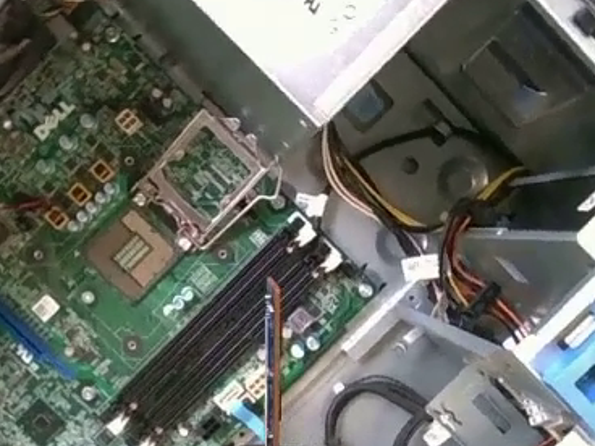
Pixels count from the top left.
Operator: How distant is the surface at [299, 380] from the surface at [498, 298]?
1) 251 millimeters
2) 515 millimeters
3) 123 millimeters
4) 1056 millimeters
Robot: 3
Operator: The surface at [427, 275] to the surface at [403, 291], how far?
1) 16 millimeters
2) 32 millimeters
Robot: 2
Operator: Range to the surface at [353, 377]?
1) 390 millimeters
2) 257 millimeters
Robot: 1
